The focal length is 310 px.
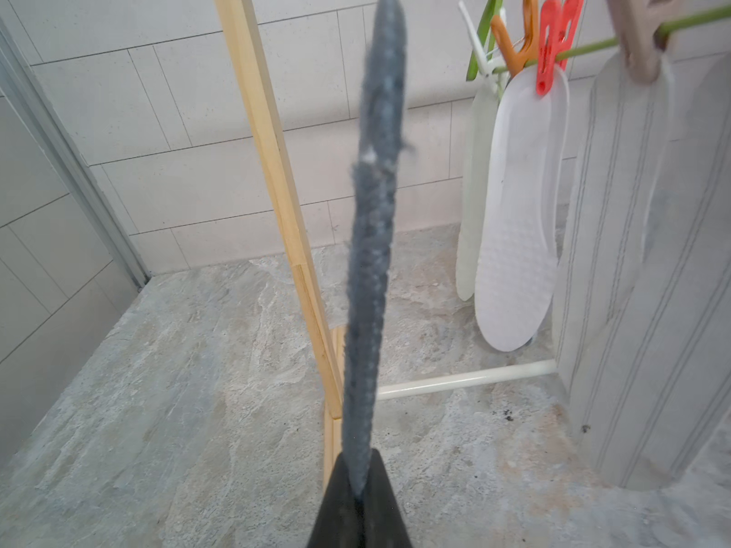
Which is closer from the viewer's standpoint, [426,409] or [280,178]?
[280,178]

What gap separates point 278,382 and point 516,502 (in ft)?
0.807

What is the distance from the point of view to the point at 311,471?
0.261 m

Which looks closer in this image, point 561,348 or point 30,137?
point 561,348

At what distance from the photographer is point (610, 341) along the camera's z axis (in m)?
0.190

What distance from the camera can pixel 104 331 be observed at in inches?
19.27

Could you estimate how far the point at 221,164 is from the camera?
53.4 cm

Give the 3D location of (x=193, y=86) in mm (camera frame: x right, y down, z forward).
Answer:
(-266, -269, 477)

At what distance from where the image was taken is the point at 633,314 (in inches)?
6.81

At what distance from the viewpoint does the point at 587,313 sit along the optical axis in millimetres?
208

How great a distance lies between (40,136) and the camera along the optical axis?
44.1 centimetres

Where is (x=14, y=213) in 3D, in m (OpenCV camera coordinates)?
(-0.458, -0.074, 0.393)

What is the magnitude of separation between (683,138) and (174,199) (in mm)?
642

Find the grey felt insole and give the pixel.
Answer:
[374, 237]

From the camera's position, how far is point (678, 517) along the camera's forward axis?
0.684ft

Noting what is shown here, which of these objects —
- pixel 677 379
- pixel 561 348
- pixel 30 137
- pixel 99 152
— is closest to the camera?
pixel 677 379

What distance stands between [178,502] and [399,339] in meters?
0.258

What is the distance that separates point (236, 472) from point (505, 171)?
1.110 ft
